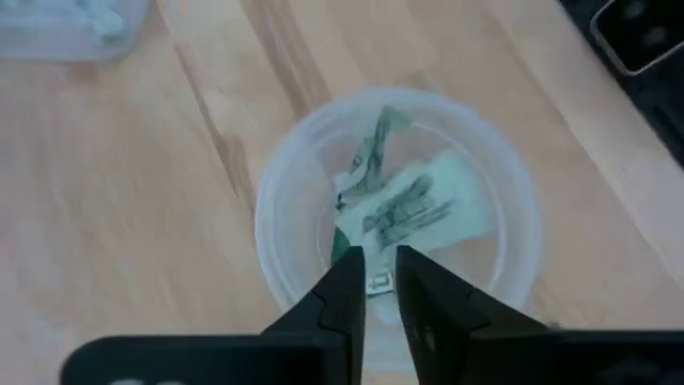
How much distance separates the camera from point column 152, row 245?
(A) 17.2 cm (B) 74.2 cm (C) 35.7 cm
Answer: (A)
How far is it from point column 158, row 281 over to point column 206, row 67?
(A) 8.6 cm (B) 12.0 cm
Answer: (B)
Does point column 338, row 117 or point column 308, row 108 sit farther from the camera?
(A) point column 308, row 108 (B) point column 338, row 117
Answer: (A)
checking depth order, point column 206, row 67 or point column 158, row 281 nearer the camera?
(A) point column 206, row 67 (B) point column 158, row 281
Answer: (B)
